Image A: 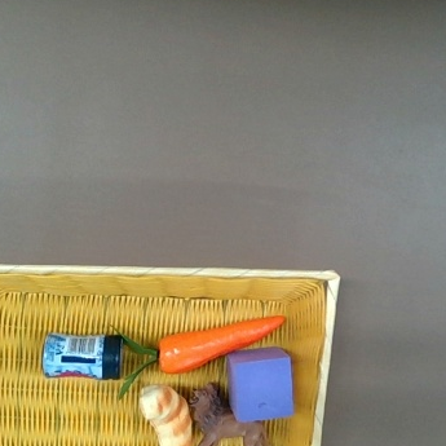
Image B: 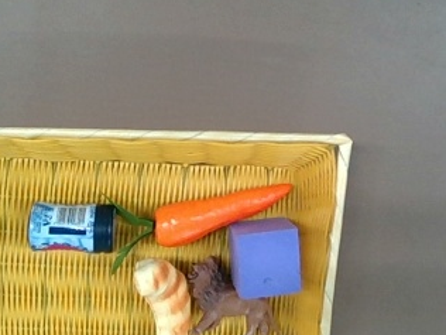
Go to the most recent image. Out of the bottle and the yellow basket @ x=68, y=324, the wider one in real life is the yellow basket.
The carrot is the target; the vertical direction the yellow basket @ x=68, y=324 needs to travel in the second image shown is up.
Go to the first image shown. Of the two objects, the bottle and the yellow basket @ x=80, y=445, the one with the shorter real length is the bottle.
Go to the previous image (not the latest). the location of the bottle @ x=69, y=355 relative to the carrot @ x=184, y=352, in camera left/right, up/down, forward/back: 115 mm left, 2 mm down and 19 mm back
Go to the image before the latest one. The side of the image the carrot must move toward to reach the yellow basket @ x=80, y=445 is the left.
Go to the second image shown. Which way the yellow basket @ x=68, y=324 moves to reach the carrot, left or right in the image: right.
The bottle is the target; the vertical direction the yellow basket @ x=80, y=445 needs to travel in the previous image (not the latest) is up.
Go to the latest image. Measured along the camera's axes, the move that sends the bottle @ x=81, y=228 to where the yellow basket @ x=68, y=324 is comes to 27 mm left, 108 mm down and 62 mm forward.
